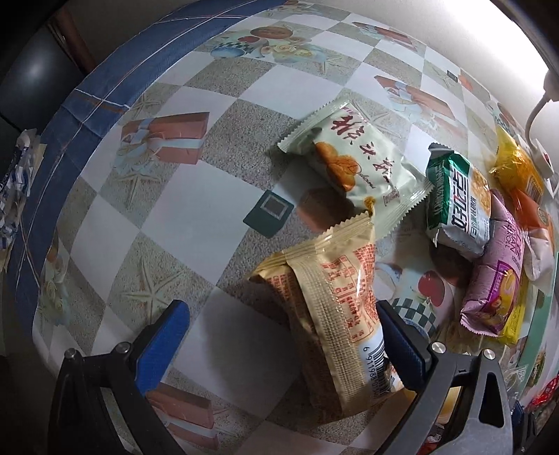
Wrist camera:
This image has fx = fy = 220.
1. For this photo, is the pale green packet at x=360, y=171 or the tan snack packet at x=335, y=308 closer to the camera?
The tan snack packet, by the look of it.
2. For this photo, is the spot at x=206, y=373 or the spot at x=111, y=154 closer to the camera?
The spot at x=206, y=373, by the look of it.
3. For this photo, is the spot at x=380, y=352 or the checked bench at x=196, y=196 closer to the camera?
The spot at x=380, y=352, by the look of it.
